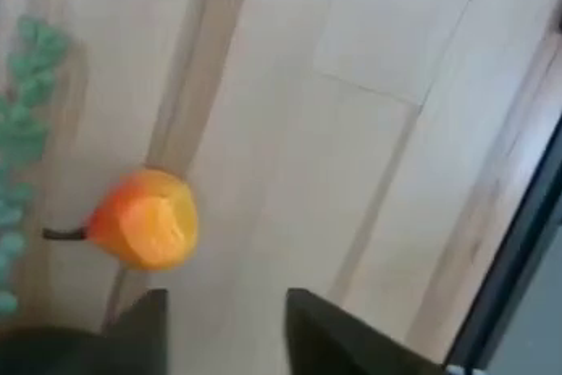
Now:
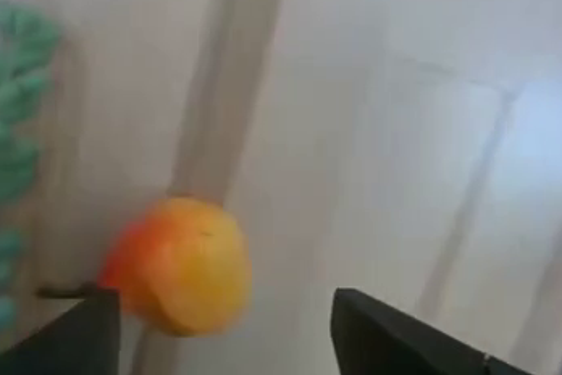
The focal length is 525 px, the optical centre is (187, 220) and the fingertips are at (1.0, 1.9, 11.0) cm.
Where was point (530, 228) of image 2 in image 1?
[430, 221]
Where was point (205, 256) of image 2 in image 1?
[163, 211]
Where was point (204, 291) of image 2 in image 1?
[163, 238]
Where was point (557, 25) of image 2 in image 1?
[457, 54]
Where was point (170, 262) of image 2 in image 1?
[140, 216]
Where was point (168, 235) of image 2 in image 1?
[141, 197]
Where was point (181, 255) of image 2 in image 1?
[146, 209]
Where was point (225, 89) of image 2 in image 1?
[190, 90]
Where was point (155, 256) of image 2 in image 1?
[130, 211]
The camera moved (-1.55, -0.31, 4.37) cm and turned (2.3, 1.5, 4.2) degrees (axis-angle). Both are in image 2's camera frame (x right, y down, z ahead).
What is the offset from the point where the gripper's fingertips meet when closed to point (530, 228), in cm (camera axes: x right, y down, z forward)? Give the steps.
Match in image 1: (430, 221)
Lens distortion: small
Without the rotation = (430, 221) rotated by (-2.3, -1.5, -4.2) degrees = (414, 225)
Disparity in x = 414 − 530 = -116 px
Pixels from centre = 414 − 187 = 227 px
Depth = (focal length × move right − pixels from centre × move ahead) ÷ disparity = (525 × (-1.55) − 227 × 4.37) ÷ (-116) = (-813.75 − 991.99) ÷ (-116) = -1805.74 ÷ (-116) = 15.6 cm
Right of the camera = (x − centre x) × depth ÷ focal length = (530 − 187) × 15.6 ÷ 525 = 10.2 cm
Down from the camera = (y − centre y) × depth ÷ focal length = (228 − 220) × 15.6 ÷ 525 = 0.2 cm
From the fingertips = (right, down, depth) − fingertips = (10.2, 0.2, 15.6) − (1.0, 1.9, 11.0) = (9.2, -1.7, 4.6) cm
Between the fingers? no
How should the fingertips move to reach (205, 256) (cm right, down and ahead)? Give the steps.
Match in image 1: (163, 211)
Lens distortion: small
Without the rotation = (163, 211) rotated by (-2.3, -1.5, -4.2) degrees = (149, 234)
Disparity in x = 149 − 205 = -56 px
Pixels from centre = 149 − 187 = -38 px
Depth = (focal length × move right − pixels from centre × move ahead) ÷ disparity = (525 × (-1.55) − (-38) × 4.37) ÷ (-56) = (-813.75 − (-166.06)) ÷ (-56) = -647.69 ÷ (-56) = 11.6 cm
Right of the camera = (x − centre x) × depth ÷ focal length = (205 − 187) × 11.6 ÷ 525 = 0.4 cm
Down from the camera = (y − centre y) × depth ÷ focal length = (256 − 220) × 11.6 ÷ 525 = 0.8 cm
From the fingertips = (right, down, depth) − fingertips = (0.4, 0.8, 11.6) − (1.0, 1.9, 11.0) = (-0.6, -1.1, 0.6) cm
Between the fingers? maybe
